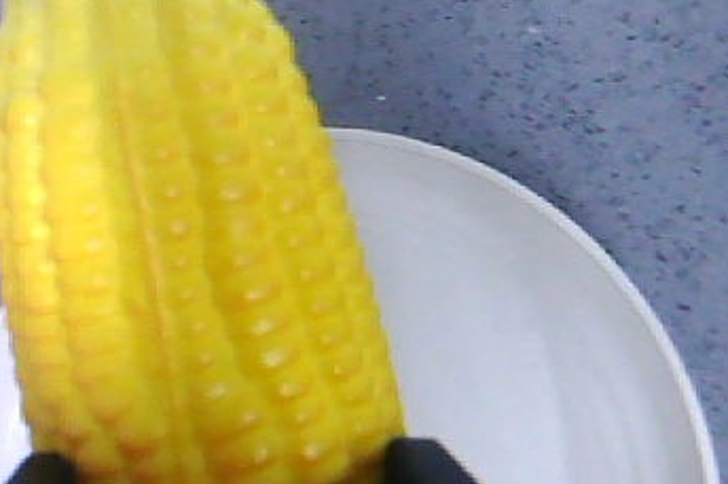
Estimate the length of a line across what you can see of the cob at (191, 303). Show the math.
Physical size ≈ 4.1 cm
Endpoints: (12, 332), (369, 275)
Size in pixels = √((369 - 12)² + (332 - 275)²) = 362 px
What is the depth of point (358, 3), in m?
0.33
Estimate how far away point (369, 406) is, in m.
0.12
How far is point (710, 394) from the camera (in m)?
0.26
